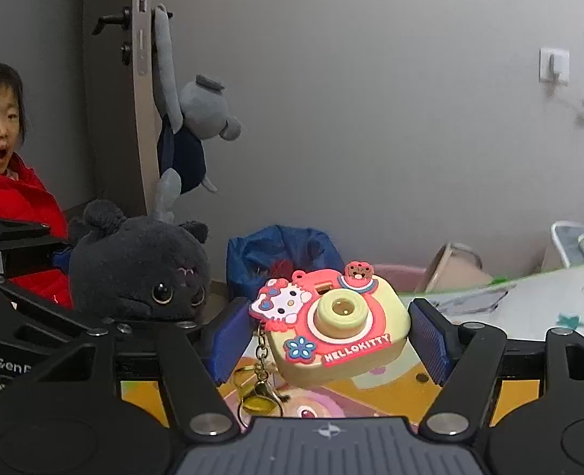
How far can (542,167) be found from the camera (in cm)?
91.9

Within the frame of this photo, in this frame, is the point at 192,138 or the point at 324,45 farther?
the point at 324,45

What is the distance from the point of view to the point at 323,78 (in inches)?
44.00

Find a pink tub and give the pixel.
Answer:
(399,275)

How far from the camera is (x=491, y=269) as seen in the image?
1076mm

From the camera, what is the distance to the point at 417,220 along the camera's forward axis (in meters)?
1.140

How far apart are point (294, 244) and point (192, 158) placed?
0.534m

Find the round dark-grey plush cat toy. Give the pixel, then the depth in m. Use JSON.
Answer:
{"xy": [146, 267], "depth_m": 0.191}

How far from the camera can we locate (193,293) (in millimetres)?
200

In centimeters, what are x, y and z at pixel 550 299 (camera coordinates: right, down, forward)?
(37.6, 9.8, 49.8)

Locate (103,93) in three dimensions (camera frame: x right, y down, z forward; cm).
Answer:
(-56.8, -41.3, 104.6)

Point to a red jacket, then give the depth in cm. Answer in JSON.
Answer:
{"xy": [0, 197], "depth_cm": 54.8}

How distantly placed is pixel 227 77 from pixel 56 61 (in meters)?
1.272

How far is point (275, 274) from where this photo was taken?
1.276m

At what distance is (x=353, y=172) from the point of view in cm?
118.4

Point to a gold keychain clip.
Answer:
(262,378)

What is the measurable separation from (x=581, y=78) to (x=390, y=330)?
106.7 centimetres

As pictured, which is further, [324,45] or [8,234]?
[324,45]

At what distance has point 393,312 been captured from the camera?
0.127 m

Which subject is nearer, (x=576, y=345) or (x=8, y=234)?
(x=576, y=345)

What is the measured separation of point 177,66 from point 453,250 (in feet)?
3.685
